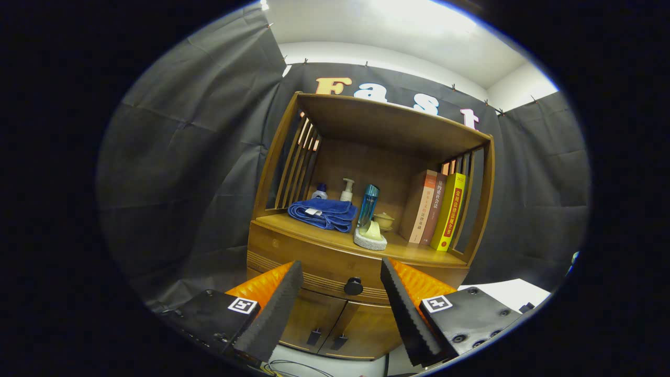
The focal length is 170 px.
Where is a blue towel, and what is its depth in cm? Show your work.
Location: (338, 211)
Opposite edges: (289, 206), (354, 218)
Apparent span = √((354 - 289)² + (218 - 206)²) = 66 px
Real span ≈ 19.7 cm
Distance = focal length · real span / apparent span = 170 · 19.7 / 66 = 50.7 cm
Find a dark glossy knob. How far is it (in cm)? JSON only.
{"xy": [352, 287], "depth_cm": 30.2}
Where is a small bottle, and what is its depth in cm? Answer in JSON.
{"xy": [370, 195], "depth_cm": 65.3}
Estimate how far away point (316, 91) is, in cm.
105.8
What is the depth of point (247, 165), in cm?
95.8
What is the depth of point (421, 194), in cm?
53.3
